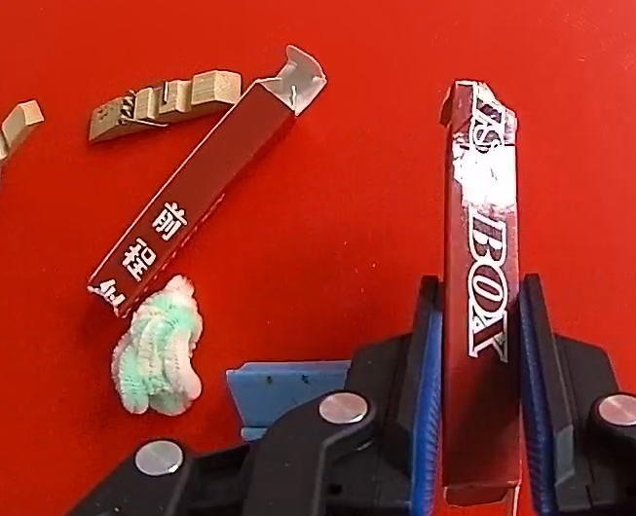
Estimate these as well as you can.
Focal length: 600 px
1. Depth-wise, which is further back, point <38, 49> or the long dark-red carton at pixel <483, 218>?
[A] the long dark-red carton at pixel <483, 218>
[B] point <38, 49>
B
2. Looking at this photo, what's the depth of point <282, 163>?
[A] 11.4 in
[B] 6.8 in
B
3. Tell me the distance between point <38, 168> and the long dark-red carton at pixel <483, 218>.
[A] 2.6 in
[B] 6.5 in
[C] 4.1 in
B
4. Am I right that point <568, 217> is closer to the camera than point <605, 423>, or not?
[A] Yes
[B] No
B
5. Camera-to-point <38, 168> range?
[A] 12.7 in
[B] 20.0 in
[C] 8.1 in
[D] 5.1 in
C
